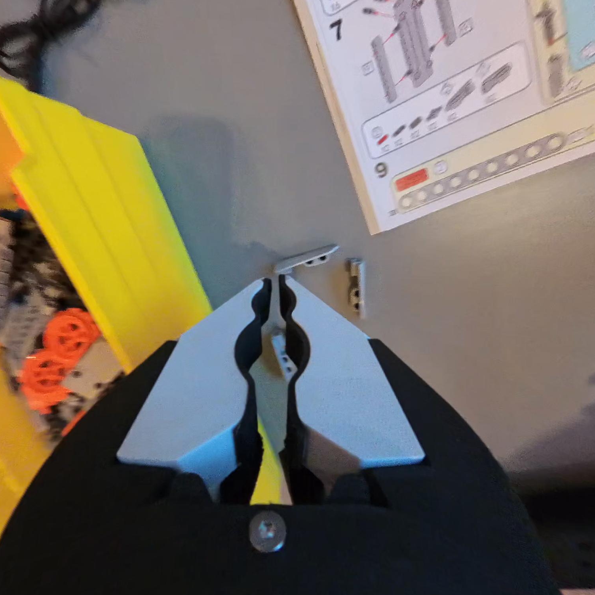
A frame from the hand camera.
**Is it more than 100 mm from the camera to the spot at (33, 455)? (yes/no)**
Yes

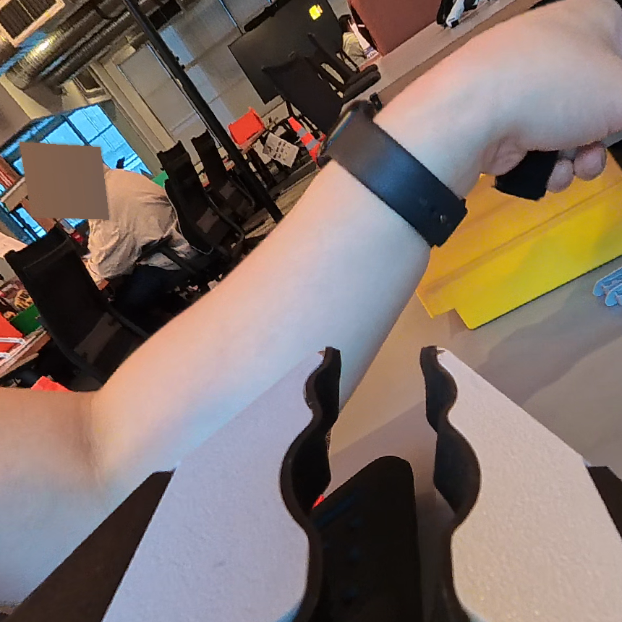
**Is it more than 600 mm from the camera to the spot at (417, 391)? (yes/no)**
No

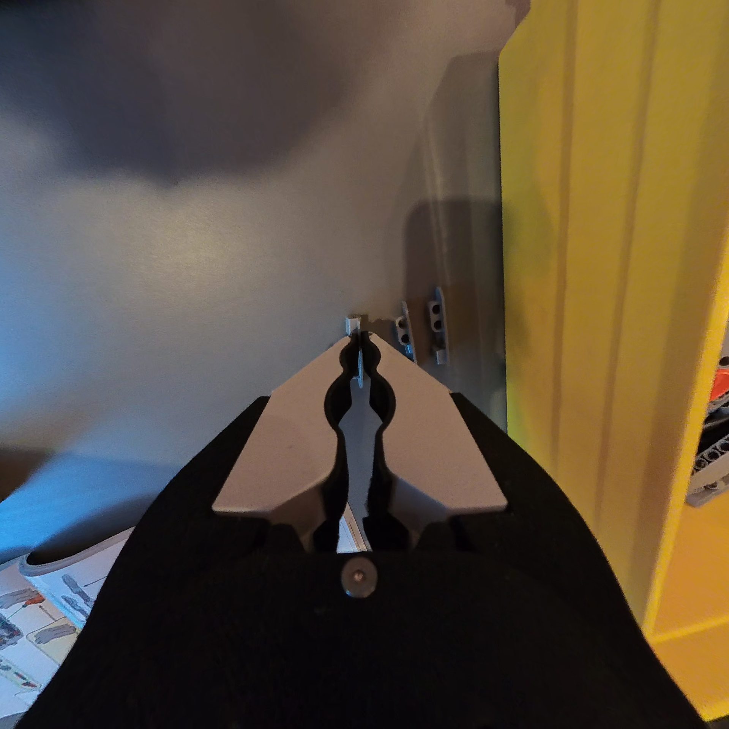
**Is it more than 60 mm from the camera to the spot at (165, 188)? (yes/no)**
Yes

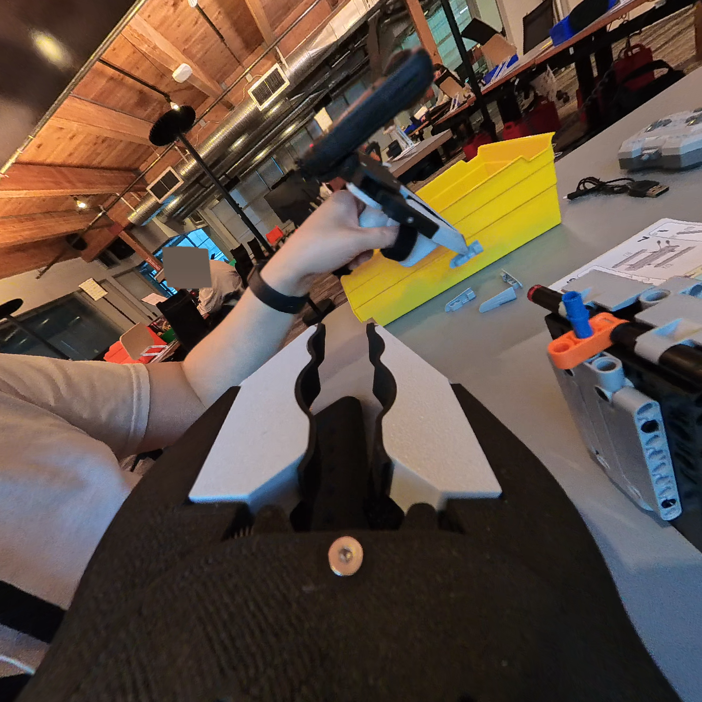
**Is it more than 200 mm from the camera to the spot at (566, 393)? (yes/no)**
No

